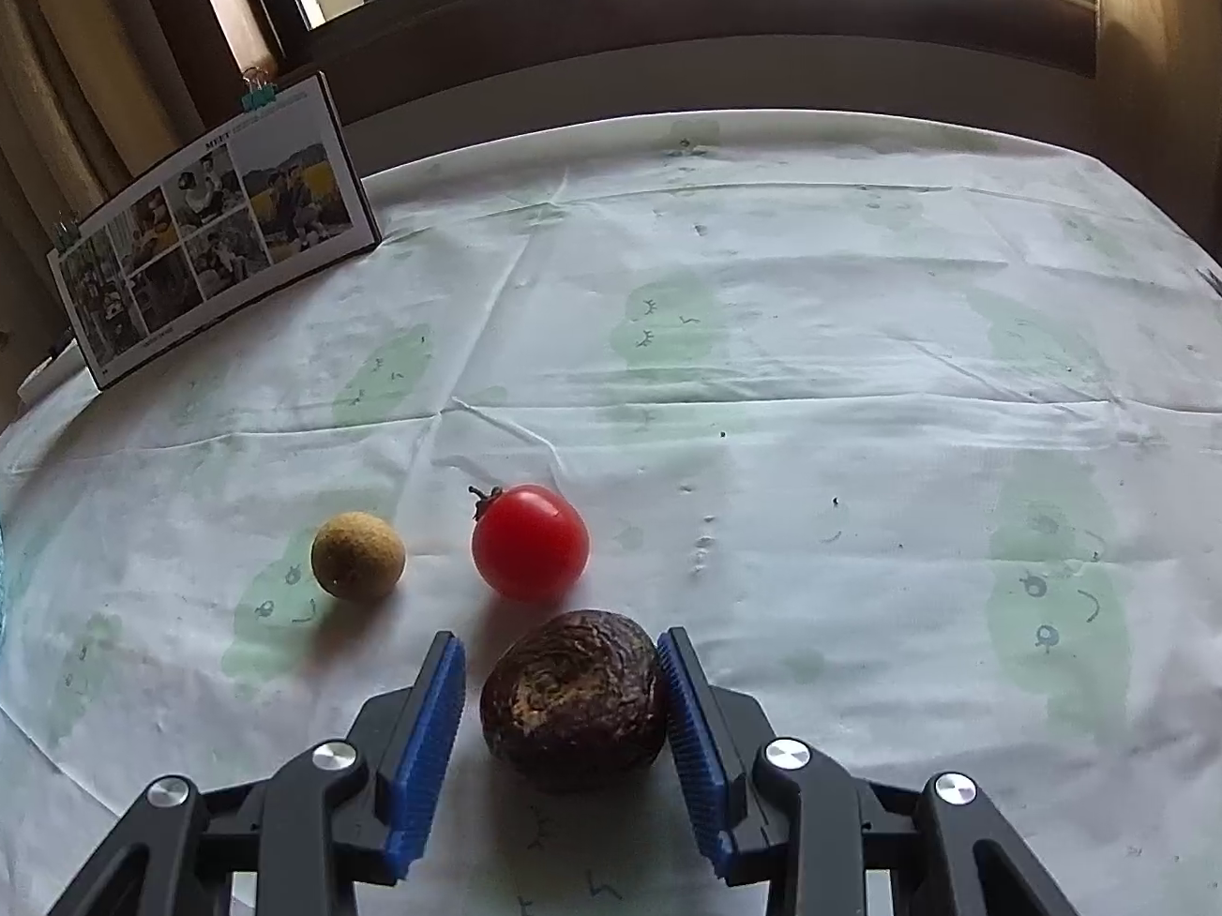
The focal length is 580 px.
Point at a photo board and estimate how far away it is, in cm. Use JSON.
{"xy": [218, 225], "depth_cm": 34.1}
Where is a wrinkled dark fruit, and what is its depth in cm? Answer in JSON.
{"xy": [576, 699], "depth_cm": 10.1}
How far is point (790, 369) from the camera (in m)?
0.183
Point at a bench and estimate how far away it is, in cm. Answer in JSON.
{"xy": [848, 329], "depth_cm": 19.0}
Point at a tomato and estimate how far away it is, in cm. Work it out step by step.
Location: (528, 540)
Opposite edges: (469, 544), (589, 544)
Span in pixels = 589 - 469 = 120 px
Physical span ~ 3.0 cm
Distance = focal length * physical span / span in pixels = 580 * 3.0 / 120 = 14.5 cm
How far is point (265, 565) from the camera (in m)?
0.186
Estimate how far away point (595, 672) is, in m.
0.105
